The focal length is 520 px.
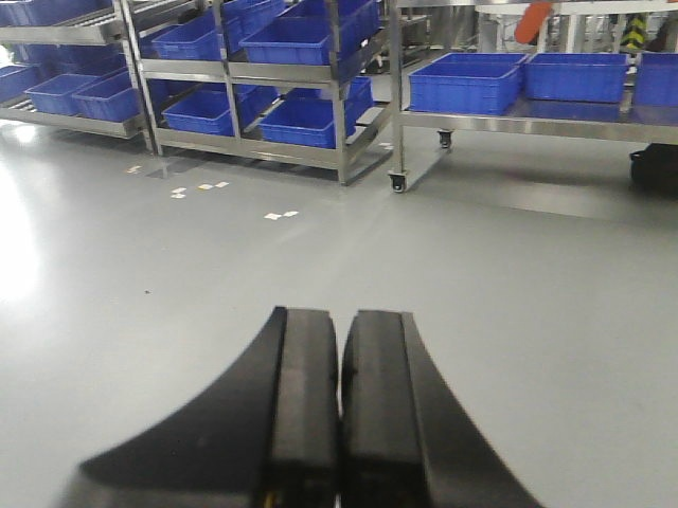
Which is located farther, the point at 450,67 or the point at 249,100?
the point at 249,100

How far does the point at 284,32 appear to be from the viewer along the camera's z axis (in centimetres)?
266.7

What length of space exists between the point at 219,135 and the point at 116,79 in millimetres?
990

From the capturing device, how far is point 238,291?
174.3cm

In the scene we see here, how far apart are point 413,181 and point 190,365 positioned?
1.46 meters

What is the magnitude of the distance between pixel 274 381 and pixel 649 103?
98.41 inches

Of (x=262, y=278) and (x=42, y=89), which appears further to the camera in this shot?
(x=42, y=89)

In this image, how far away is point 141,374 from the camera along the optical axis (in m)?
1.42

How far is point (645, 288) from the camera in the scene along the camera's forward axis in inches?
63.15

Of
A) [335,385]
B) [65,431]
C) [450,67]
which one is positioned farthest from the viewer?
[450,67]

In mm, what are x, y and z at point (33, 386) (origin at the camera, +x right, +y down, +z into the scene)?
(-779, 420, 1405)

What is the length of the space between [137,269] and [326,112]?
1309mm

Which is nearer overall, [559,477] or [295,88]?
[559,477]

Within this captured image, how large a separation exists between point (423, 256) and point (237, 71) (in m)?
1.32

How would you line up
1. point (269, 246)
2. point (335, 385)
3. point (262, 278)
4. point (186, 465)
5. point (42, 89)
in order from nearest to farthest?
point (186, 465) < point (335, 385) < point (262, 278) < point (269, 246) < point (42, 89)

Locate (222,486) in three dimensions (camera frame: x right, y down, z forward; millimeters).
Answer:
(-13, 32, 66)

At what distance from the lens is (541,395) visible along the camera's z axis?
1.25 meters

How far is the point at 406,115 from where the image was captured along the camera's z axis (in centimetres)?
224.2

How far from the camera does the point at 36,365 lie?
1481mm

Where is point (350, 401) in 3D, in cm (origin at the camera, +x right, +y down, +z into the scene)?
(0.4, 3.0, 9.3)

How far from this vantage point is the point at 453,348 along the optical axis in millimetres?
1419

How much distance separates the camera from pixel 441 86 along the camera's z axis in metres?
2.19

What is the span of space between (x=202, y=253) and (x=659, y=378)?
1490 mm
